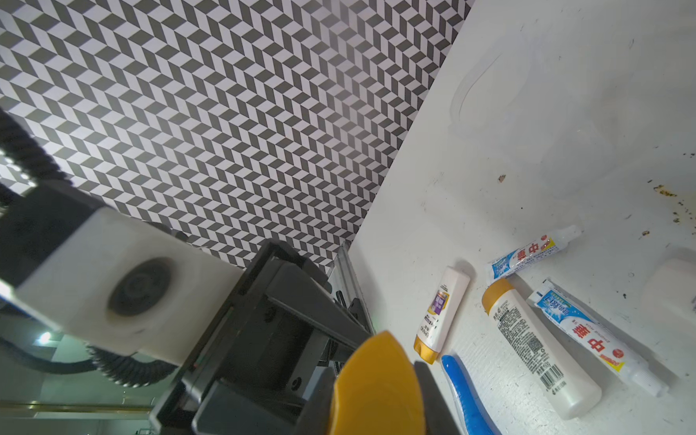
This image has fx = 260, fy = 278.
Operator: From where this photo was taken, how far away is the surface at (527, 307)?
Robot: ~9.3 inches
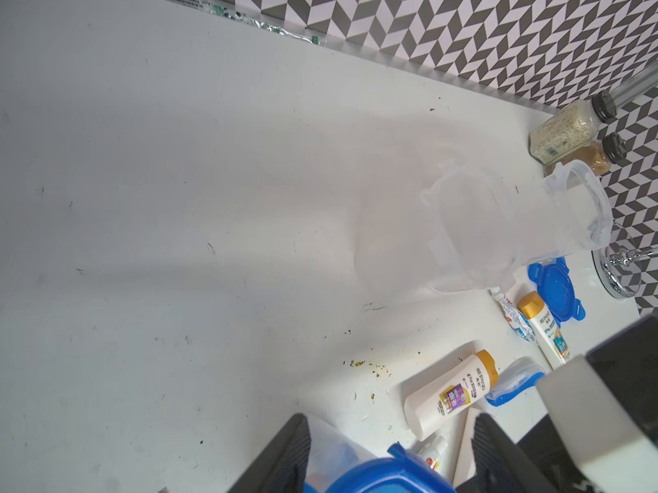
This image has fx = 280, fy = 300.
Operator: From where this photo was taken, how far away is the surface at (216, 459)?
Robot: ~8.3 inches
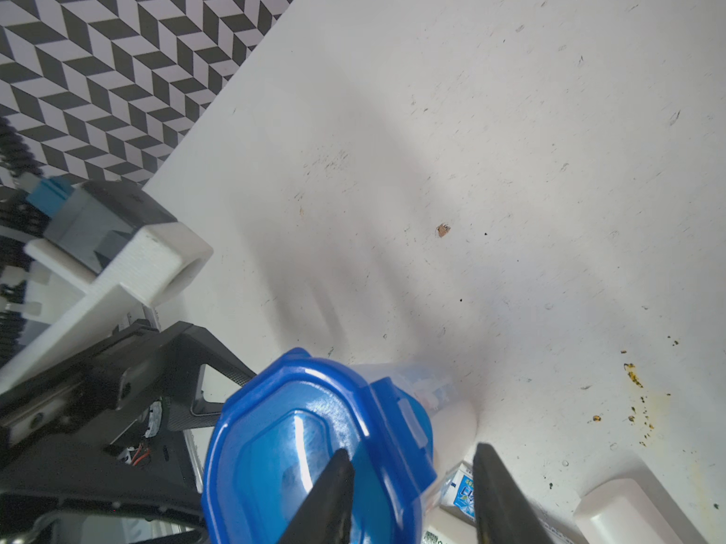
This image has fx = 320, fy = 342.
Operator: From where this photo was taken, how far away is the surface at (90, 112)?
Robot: ~17.1 inches
